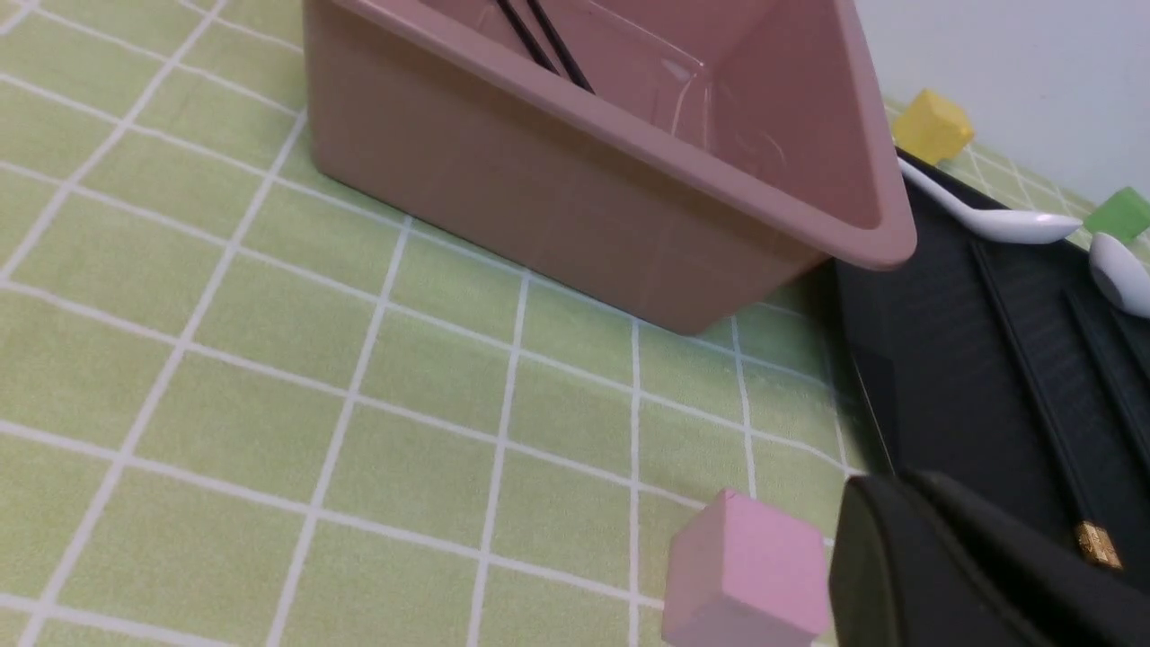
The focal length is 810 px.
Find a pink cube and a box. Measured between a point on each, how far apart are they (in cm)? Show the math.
Pink cube: at (746, 576), depth ~ 21.8 cm
Box: at (584, 198), depth ~ 26.4 cm
Offset in the image plane ~ 11.7 cm
Depth offset = 26.4 - 21.8 = 4.6 cm
Distance = sqrt(offset in the image plane**2 + depth offset**2) = sqrt(11.7**2 + 4.6**2) = 12.6 cm
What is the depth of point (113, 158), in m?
0.255
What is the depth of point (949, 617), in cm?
8.4
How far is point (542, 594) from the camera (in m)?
0.224
